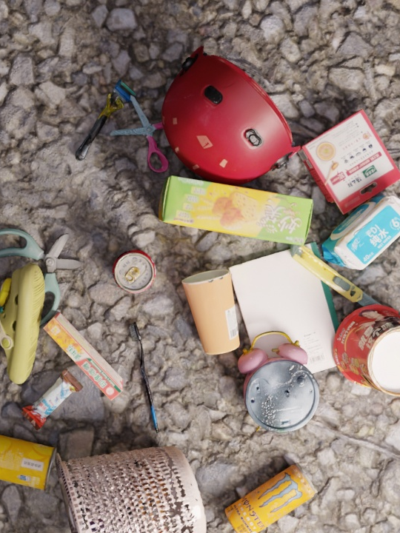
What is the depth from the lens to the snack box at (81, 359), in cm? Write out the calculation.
Edge pixels: (50, 319), (119, 393)
Actual span parallel to the image plane ≈ 16.1 cm
Apparent span = sqrt((119 - 50)^2 + (393 - 319)^2) = 101 px
Focal length ≈ 680 px
Distance = focal length * actual span / apparent span = 680 * 16.1 / 101 = 108.4 cm
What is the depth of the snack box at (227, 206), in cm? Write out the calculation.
Edge pixels: (161, 197), (310, 222)
Actual span parallel to the image plane ≈ 22.9 cm
Apparent span = sqrt((310 - 161)^2 + (222 - 197)^2) = 151 px
Distance = focal length * actual span / apparent span = 680 * 22.9 / 151 = 103.1 cm
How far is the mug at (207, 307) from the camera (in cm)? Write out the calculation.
Edge pixels: (203, 271), (224, 353)
Actual span parallel to the image plane ≈ 13.5 cm
Apparent span = sqrt((224 - 203)^2 + (353 - 271)^2) = 85 px
Distance = focal length * actual span / apparent span = 680 * 13.5 / 85 = 108.0 cm
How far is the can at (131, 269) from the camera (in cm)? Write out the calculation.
Edge pixels: (134, 249), (134, 293)
Actual span parallel to the image plane ≈ 7.0 cm
Apparent span = 293 - 249 = 44 px
Distance = focal length * actual span / apparent span = 680 * 7.0 / 44 = 108.2 cm
